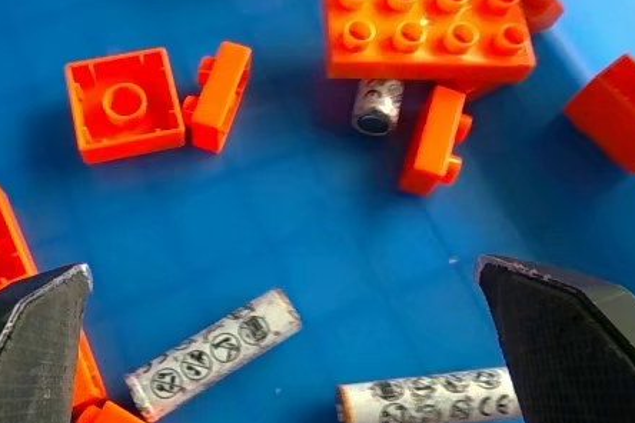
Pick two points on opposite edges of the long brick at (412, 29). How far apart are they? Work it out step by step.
Real size ~ 5.9 cm
Opposite edges: (327, 27), (528, 33)
Apparent size = sqrt((528 - 327)**2 + (33 - 27)**2) = 201 px
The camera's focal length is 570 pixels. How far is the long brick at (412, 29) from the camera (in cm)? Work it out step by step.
Depth = focal length * real size / apparent size = 570 * 5.9 / 201 = 16.7 cm
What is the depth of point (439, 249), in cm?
16.5
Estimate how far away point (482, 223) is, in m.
0.168
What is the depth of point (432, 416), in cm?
14.0
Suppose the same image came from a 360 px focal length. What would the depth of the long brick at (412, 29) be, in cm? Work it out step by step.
Depth = focal length * real size / apparent size = 360 * 5.9 / 201 = 10.6 cm
